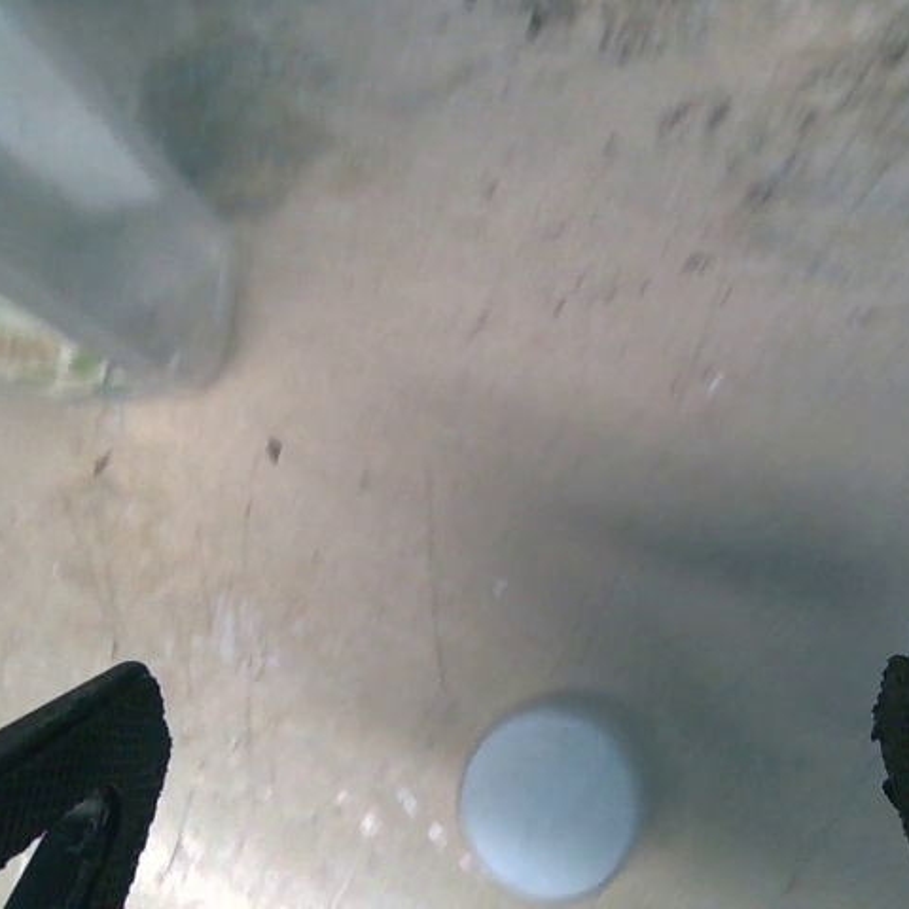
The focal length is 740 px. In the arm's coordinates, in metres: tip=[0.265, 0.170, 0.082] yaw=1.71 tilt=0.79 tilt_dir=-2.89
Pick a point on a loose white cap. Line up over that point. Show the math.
Loose white cap: pixel (550, 798)
Going straight down, the gripper lands at: (560, 693)
Offset right in the image ≈ -0.002 m
Offset up in the image ≈ -0.021 m
Image right, in the arm's axes = (cos(yaw), sin(yaw)) = (cos(1.71), sin(1.71)) = (-0.139, 0.990)
Image up, in the arm's axes = (-sin(yaw), cos(yaw)) = (-0.990, -0.139)
Move = offset right × image right + offset up × image up = -0.002 × (-0.139, 0.990) + (-0.021) × (-0.990, -0.139) = (0.021, 0.001) m
Target = tip + move = (0.265, 0.170) + (0.021, 0.001) = (0.286, 0.171) m
Distance to move = √(0.021² + 0.001²) = 0.021 m
Lined up to begin with (within 0.02 m)? 0.021 ≥ 0.02, so no
